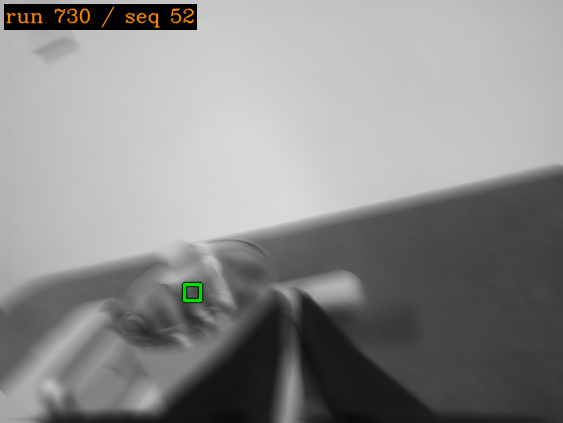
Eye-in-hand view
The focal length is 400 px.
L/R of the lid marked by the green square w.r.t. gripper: Left.
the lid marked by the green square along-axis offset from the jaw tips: 22.8 centimeters.
